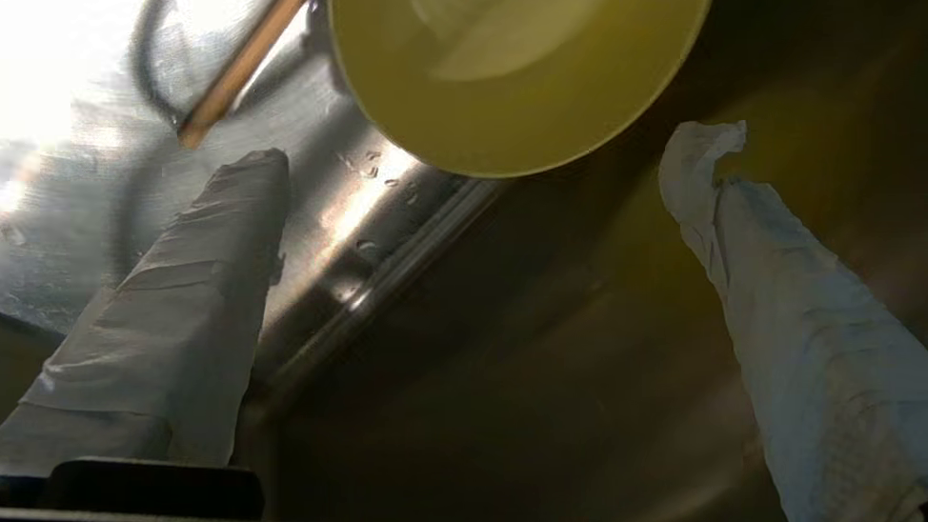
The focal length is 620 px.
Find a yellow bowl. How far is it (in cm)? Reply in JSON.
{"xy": [522, 18], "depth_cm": 22.4}
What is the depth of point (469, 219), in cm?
26.6
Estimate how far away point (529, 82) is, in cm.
22.9
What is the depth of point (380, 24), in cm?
20.8
